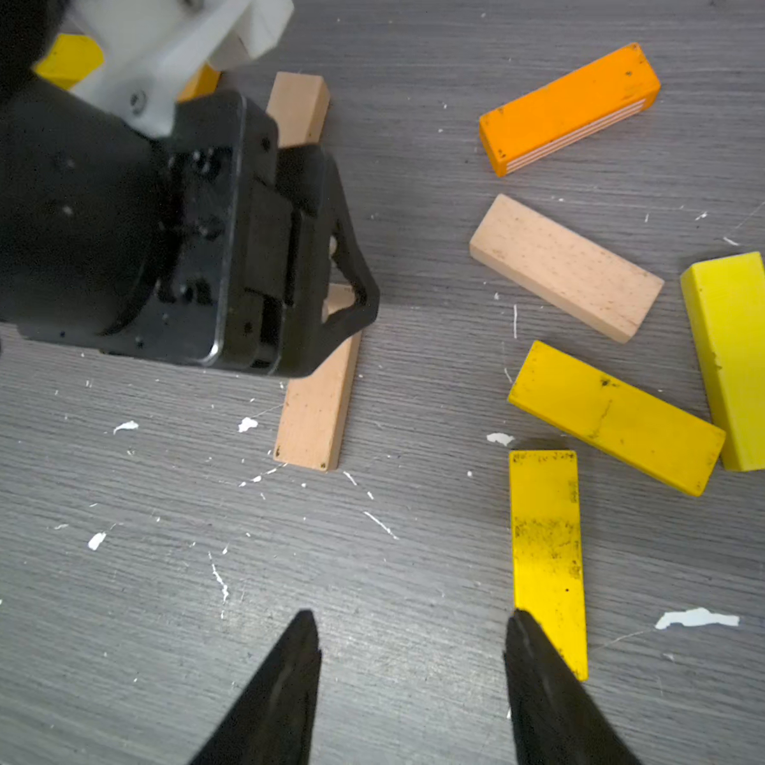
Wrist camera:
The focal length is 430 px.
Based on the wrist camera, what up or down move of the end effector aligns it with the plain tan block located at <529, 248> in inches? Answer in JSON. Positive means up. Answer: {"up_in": 2.0}
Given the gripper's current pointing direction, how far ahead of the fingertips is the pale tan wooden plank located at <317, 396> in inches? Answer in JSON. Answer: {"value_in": 5.1}
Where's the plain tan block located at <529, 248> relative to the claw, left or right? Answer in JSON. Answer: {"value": "right"}
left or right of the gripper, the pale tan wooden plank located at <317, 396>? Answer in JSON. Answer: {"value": "left"}
